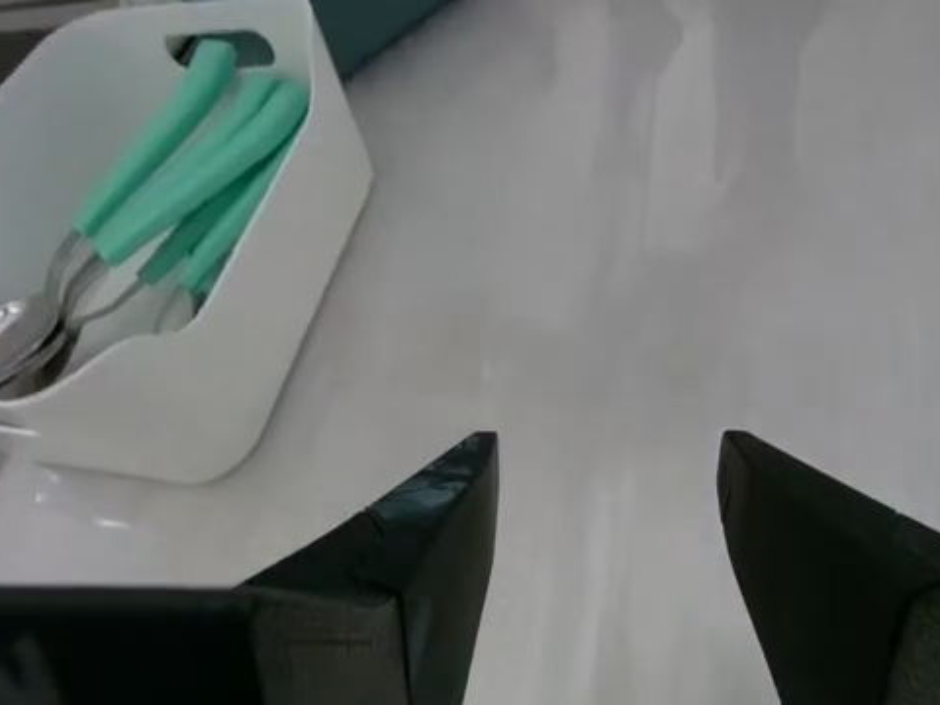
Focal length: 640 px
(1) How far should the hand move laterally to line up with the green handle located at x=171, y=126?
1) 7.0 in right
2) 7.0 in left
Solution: 2
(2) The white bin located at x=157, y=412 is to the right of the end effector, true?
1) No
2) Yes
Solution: 1
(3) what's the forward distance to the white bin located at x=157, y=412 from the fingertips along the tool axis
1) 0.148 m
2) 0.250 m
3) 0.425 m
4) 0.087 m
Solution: 4
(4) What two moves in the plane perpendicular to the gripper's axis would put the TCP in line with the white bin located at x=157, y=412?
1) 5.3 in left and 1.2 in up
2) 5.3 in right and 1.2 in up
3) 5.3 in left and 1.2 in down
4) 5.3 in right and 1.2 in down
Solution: 3
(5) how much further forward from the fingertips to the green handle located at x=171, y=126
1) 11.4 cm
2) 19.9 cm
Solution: 2
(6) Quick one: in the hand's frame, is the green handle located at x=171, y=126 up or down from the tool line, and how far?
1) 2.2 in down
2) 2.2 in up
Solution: 2
